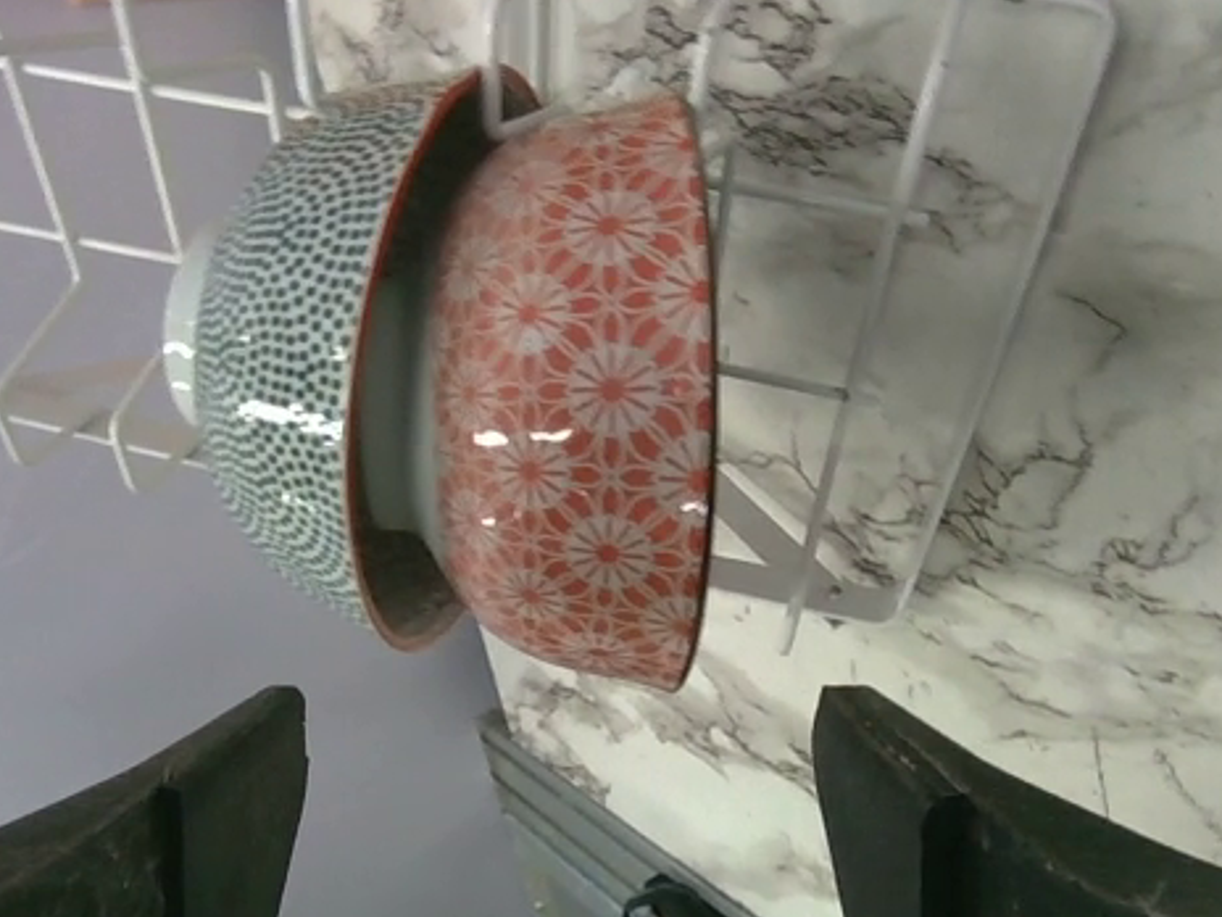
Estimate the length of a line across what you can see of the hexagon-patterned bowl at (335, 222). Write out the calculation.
Actual size ≈ 8.9 cm
Edge pixels: (317, 596), (351, 93)
Size in the image = √((351 − 317)² + (596 − 93)²) = 504 px
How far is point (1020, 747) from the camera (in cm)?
26.6
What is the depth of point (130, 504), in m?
0.525
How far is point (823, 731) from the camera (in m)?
0.148
